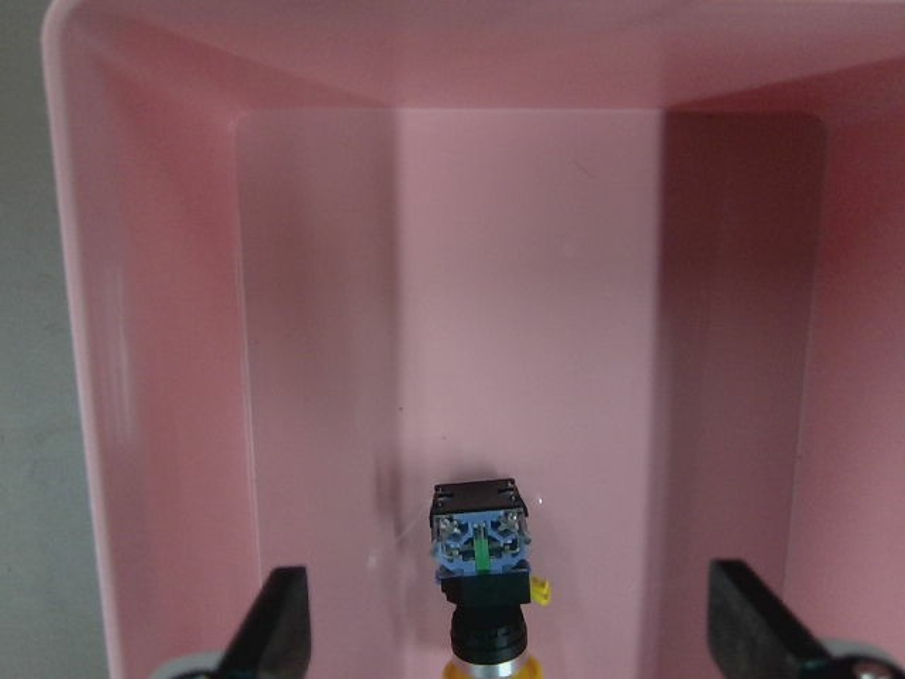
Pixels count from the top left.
* **the bin near (154,355) ahead of fingertips along the tool axis:** 2.2 cm
* **tool-frame planar end effector move to the bin near (154,355):** left by 9.4 cm, up by 5.2 cm
